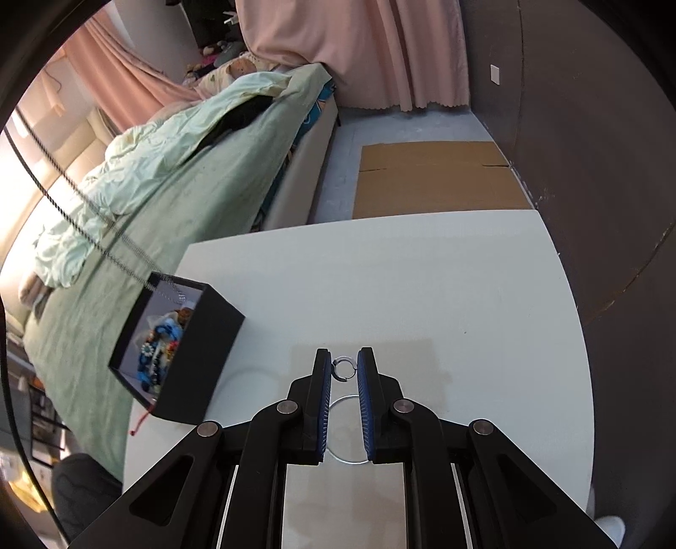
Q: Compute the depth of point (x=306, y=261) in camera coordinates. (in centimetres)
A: Its depth is about 25.4 centimetres.
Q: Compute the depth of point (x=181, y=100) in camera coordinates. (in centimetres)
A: Its depth is about 116.3 centimetres.
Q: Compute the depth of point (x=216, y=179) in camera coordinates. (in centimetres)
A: Its depth is about 44.8 centimetres.
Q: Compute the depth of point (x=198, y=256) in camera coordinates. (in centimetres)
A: Its depth is about 30.9 centimetres.
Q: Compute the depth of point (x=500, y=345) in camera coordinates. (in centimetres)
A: Its depth is about 16.3 centimetres.
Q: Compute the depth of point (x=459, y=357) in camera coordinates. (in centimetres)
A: Its depth is about 16.9 centimetres.
